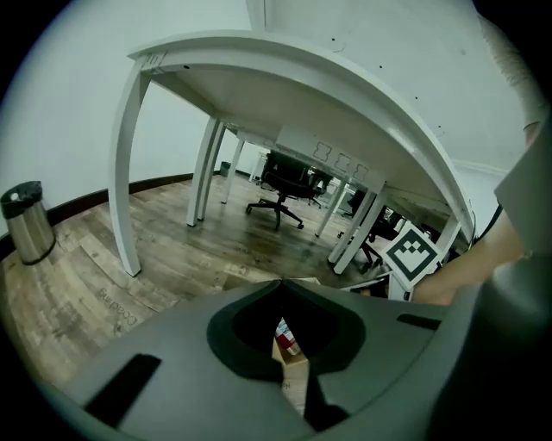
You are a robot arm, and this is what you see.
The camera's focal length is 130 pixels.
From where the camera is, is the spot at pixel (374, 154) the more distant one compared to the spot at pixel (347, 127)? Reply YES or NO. YES
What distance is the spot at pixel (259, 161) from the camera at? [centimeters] about 318.7 centimeters
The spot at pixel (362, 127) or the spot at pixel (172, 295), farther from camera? the spot at pixel (172, 295)
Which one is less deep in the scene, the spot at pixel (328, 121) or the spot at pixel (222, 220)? the spot at pixel (328, 121)
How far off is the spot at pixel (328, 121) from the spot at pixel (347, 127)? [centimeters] about 6.1 centimeters
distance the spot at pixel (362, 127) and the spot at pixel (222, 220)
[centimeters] about 105.7 centimeters
